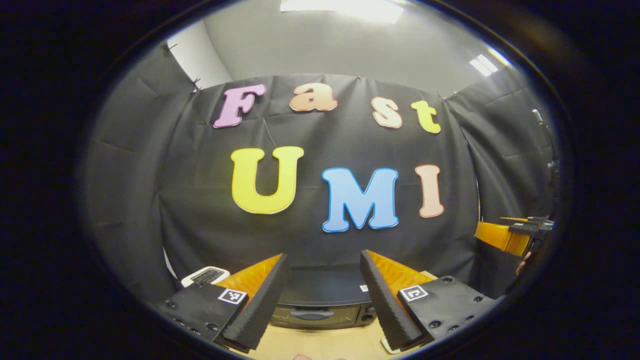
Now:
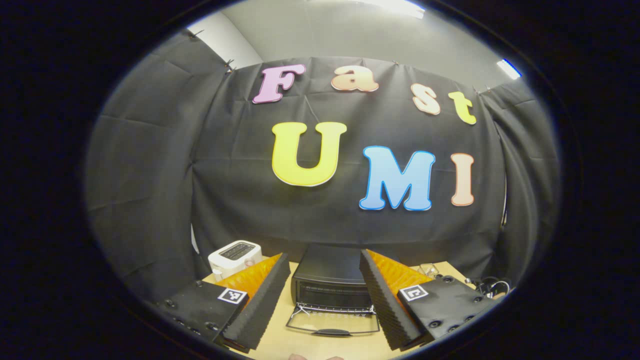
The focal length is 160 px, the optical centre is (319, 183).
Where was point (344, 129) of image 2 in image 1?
[301, 153]
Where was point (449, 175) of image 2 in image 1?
[415, 188]
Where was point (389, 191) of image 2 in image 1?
[352, 212]
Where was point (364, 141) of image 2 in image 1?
[323, 163]
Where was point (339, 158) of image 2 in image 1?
[297, 184]
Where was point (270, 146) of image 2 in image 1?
[230, 174]
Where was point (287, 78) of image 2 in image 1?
[247, 100]
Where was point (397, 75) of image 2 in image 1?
[357, 90]
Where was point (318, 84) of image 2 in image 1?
[277, 105]
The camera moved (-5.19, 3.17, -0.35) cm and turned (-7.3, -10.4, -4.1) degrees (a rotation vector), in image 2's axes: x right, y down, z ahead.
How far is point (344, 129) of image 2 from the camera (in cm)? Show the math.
In image 1: (301, 153)
Lens distortion: too large to triangulate
Depth by eye ~ 68.6 cm
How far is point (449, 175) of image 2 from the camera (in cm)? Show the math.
In image 1: (415, 188)
Lens distortion: too large to triangulate
Depth by eye ~ 61.5 cm
